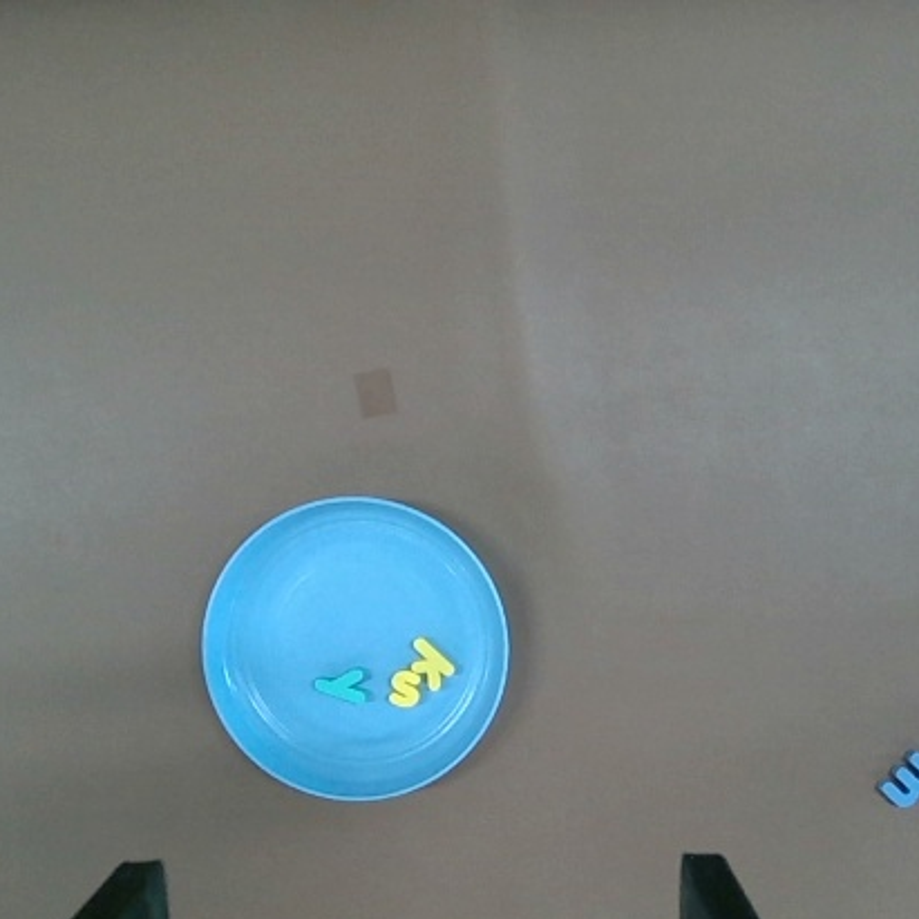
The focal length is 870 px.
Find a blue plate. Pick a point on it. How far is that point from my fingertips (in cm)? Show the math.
Where the fingertips would meet: pixel (428, 873), depth: about 16.4 cm
Blue plate: pixel (354, 627), depth: about 57.7 cm
Ahead = object depth - fingertip depth = 57.7 - 16.4 = 41.3 cm
Right of the fingertips: about -7.5 cm
Down from the fingertips: about -0.9 cm
Total distance = sqrt(ahead^2 + right^2 + down^2) = sqrt(41.3^2 + (-7.5)^2 + (-0.9)^2) = 42.0 cm
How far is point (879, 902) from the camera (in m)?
0.59
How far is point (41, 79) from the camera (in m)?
0.56
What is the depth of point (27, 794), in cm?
58.9
